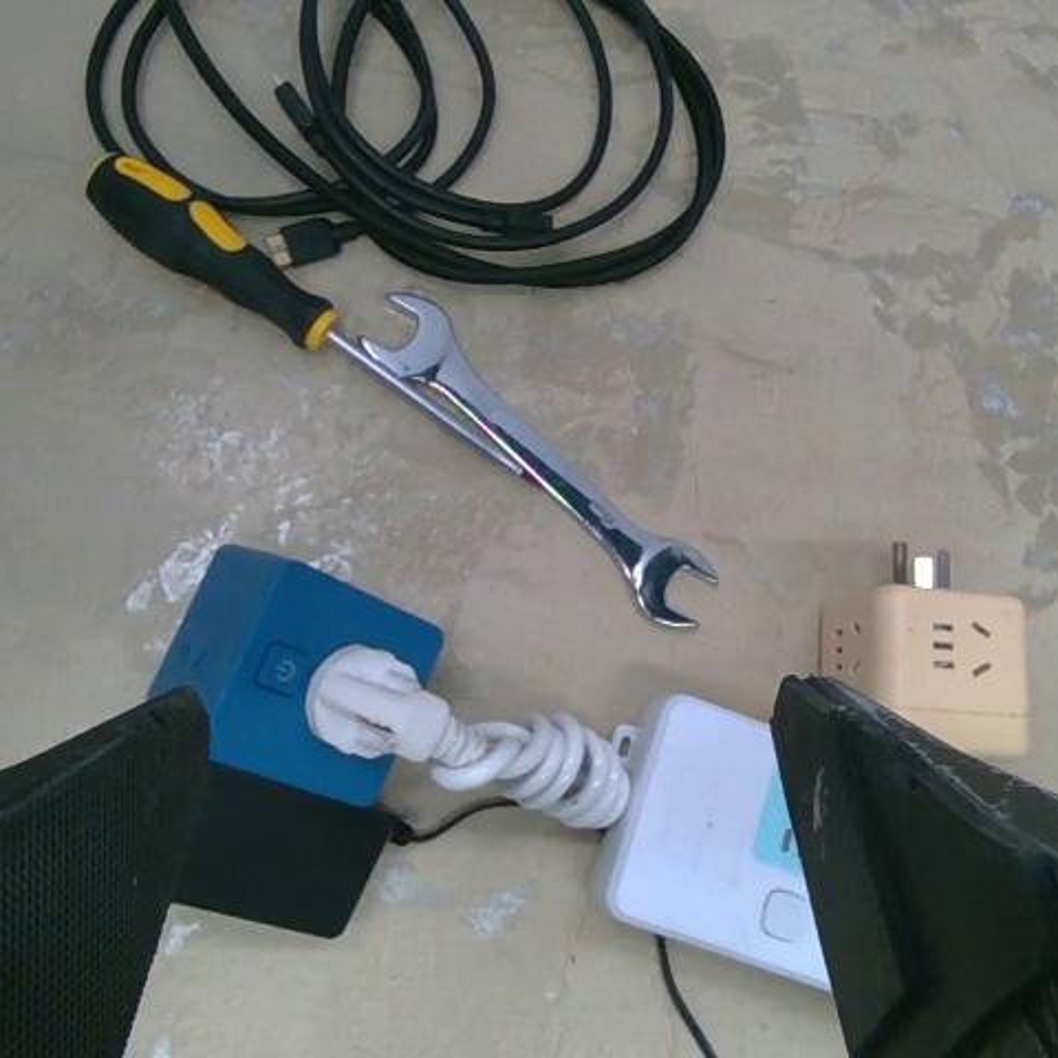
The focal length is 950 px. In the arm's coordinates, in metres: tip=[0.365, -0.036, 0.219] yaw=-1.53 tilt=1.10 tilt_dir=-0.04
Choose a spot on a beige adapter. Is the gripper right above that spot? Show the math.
Beige adapter: pixel (929, 644)
Going straight down, the gripper lands at: (457, 734)
Gap right in the picture ≈ 0.159 m
Gap up in the picture ≈ 0.033 m
Picture right, in the arm's axes = (cos(yaw), sin(yaw)) = (cos(-1.53), sin(-1.53)) = (0.041, -0.999)
Picture up, in the arm's axes = (-sin(yaw), cos(yaw)) = (0.999, 0.041)
Move = gap right × picture right + gap up × picture up = 0.159 × (0.041, -0.999) + 0.033 × (0.999, 0.041) = (0.039, -0.157) m
New position = tip + move = (0.365, -0.036) + (0.039, -0.157) = (0.404, -0.193) m
Length of the move = √(0.039² + (-0.157)²) = 0.162 m
Lined up (within 0.02 m)? 0.162 ≥ 0.02, so no
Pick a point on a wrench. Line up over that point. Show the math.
Wrench: pixel (428, 364)
Going straight down, the gripper lands at: (457, 734)
Gap right in the picture ≈ -0.011 m
Gap up in the picture ≈ 0.143 m
Picture right, in the arm's axes = (cos(yaw), sin(yaw)) = (cos(-1.53), sin(-1.53)) = (0.041, -0.999)
Picture up, in the arm's axes = (-sin(yaw), cos(yaw)) = (0.999, 0.041)
Move = gap right × picture right + gap up × picture up = -0.011 × (0.041, -0.999) + 0.143 × (0.999, 0.041) = (0.142, 0.017) m
New position = tip + move = (0.365, -0.036) + (0.142, 0.017) = (0.507, -0.019) m
Length of the move = √(0.142² + 0.017²) = 0.143 m
Lined up before moving (within 0.02 m)? 0.143 ≥ 0.02, so no
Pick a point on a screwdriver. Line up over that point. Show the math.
Screwdriver: pixel (142, 199)
Going straight down, the gripper lands at: (457, 734)
Gap right in the picture ≈ -0.115 m
Gap up in the picture ≈ 0.188 m
Picture right, in the arm's axes = (cos(yaw), sin(yaw)) = (cos(-1.53), sin(-1.53)) = (0.041, -0.999)
Picture up, in the arm's axes = (-sin(yaw), cos(yaw)) = (0.999, 0.041)
Move = gap right × picture right + gap up × picture up = -0.115 × (0.041, -0.999) + 0.188 × (0.999, 0.041) = (0.183, 0.123) m
New position = tip + move = (0.365, -0.036) + (0.183, 0.123) = (0.548, 0.087) m
Length of the move = √(0.183² + 0.123²) = 0.220 m
Lined up before moving (within 0.02 m)? 0.220 ≥ 0.02, so no
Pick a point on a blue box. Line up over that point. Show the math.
Blue box: pixel (272, 616)
Going straight down, the gripper lands at: (457, 734)
Gap right in the picture ≈ -0.053 m
Gap up in the picture ≈ 0.031 m
Picture right, in the arm's axes = (cos(yaw), sin(yaw)) = (cos(-1.53), sin(-1.53)) = (0.041, -0.999)
Picture up, in the arm's axes = (-sin(yaw), cos(yaw)) = (0.999, 0.041)
Move = gap right × picture right + gap up × picture up = -0.053 × (0.041, -0.999) + 0.031 × (0.999, 0.041) = (0.029, 0.054) m
New position = tip + move = (0.365, -0.036) + (0.029, 0.054) = (0.394, 0.018) m
Length of the move = √(0.029² + 0.054²) = 0.061 m
Lined up before moving (within 0.02 m)? 0.061 ≥ 0.02, so no
